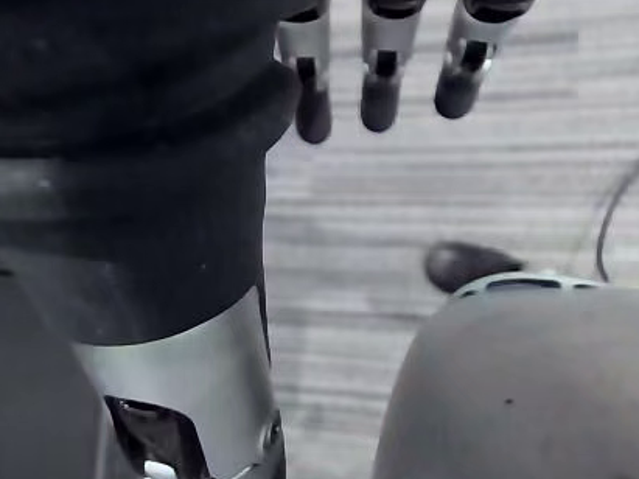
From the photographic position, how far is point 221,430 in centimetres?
8.4

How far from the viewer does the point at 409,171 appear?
2.010 feet

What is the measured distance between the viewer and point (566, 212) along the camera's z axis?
1.789 feet

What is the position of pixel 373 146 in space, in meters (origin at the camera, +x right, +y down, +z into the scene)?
(0.075, -0.127, 0.631)

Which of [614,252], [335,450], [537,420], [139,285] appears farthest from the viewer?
[335,450]

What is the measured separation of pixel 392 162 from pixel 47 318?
1.896ft

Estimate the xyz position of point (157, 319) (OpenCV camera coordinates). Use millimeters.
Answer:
(-22, 11, 68)

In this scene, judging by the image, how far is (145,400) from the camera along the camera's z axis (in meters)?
0.075

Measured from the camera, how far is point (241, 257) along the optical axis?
7.1 centimetres

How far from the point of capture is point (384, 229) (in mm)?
623

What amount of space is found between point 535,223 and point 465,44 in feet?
1.580

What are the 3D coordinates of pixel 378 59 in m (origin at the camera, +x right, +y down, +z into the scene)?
(0.019, -0.059, 0.148)

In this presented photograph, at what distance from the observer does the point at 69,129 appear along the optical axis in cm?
5.1

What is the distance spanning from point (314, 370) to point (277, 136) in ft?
2.010

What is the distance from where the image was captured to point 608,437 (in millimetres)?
78

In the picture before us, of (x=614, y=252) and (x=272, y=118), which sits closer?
(x=272, y=118)

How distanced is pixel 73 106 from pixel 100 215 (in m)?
0.013

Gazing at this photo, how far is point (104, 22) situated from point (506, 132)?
59.6 cm

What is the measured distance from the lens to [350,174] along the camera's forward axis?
64.1 centimetres

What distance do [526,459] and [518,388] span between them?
0.016 metres

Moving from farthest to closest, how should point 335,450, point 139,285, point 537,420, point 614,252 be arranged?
point 335,450 > point 614,252 > point 537,420 > point 139,285

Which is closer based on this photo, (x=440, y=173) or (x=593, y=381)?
(x=593, y=381)

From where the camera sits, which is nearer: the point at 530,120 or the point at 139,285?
the point at 139,285
